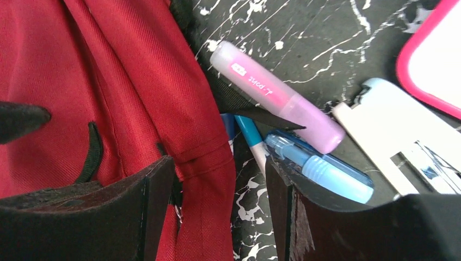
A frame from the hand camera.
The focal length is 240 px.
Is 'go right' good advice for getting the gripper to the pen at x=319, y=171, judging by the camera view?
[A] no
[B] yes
[B] yes
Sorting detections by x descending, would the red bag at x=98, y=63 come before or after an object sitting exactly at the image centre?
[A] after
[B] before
[A] after
